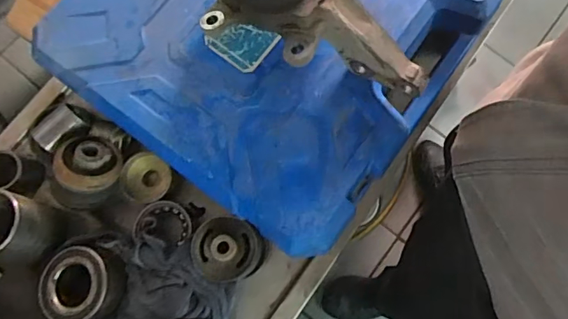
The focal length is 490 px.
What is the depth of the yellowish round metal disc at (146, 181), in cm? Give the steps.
Opposite edges: (120, 177), (173, 177)
Actual size ~ 6.6 cm
Apparent size = 173 - 120 = 53 px
Distance from the camera = focal length * actual size / apparent size = 490 * 6.6 / 53 = 61.0 cm
